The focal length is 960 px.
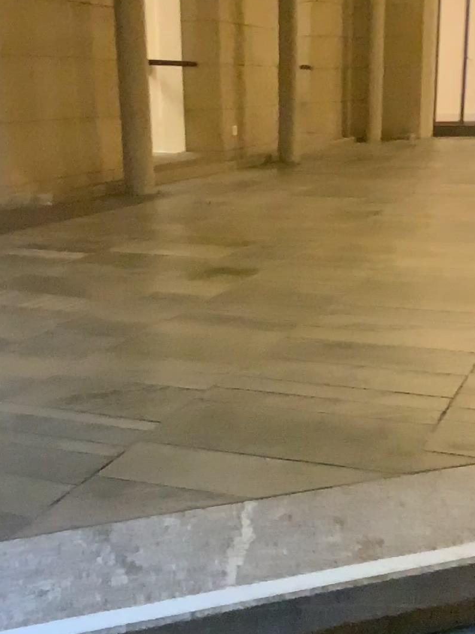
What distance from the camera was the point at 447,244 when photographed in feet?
14.9

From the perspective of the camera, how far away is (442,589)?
152 cm

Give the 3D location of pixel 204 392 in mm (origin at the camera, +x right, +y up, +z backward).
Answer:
(-83, -191, -2409)

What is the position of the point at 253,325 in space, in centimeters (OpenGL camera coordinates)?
(5, -3, -308)

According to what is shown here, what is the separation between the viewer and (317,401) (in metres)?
2.32

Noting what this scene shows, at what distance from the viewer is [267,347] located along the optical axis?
281 cm

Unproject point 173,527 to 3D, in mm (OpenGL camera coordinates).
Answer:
(-115, -373, -1679)

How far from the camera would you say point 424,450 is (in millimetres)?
1993

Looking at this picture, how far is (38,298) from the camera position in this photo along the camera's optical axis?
3.52m

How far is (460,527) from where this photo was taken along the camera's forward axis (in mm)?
1647

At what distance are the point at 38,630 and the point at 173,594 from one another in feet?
0.70

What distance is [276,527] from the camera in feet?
5.48

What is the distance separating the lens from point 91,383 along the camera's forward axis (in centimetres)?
251
